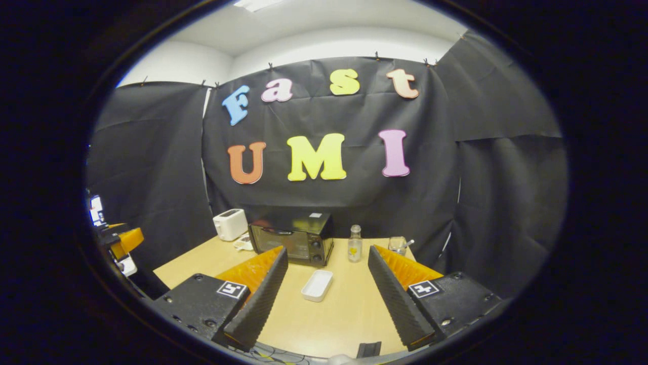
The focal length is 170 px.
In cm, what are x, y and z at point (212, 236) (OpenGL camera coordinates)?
(-80.8, -41.3, -91.8)

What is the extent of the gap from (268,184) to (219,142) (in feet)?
1.79

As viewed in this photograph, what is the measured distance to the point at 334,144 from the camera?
3.015ft

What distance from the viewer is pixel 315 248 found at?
59.6 centimetres

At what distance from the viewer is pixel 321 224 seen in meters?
0.66

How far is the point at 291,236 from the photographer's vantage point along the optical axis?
0.62m

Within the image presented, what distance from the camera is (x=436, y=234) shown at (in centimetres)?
84.1

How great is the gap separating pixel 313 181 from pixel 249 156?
1.574ft

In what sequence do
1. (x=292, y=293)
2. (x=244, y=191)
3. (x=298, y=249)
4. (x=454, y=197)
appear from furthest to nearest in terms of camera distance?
(x=244, y=191), (x=454, y=197), (x=298, y=249), (x=292, y=293)

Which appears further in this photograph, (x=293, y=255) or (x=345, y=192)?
(x=345, y=192)

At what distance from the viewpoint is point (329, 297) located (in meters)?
0.43

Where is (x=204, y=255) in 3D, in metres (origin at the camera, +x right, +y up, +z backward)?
(-0.658, -0.430, -0.630)

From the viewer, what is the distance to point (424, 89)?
2.327 ft

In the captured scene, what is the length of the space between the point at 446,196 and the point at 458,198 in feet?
0.32

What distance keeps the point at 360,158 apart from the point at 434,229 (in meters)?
0.72

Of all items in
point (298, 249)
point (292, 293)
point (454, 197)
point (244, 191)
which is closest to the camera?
point (292, 293)

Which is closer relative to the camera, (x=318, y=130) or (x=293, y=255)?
(x=293, y=255)

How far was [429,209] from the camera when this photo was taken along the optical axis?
0.83m

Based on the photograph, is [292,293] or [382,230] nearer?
[292,293]

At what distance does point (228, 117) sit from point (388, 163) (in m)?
1.16

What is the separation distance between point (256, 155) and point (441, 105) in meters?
1.28

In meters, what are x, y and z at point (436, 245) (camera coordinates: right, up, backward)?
(0.768, -0.459, -0.850)

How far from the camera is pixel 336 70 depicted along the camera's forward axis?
2.712 ft
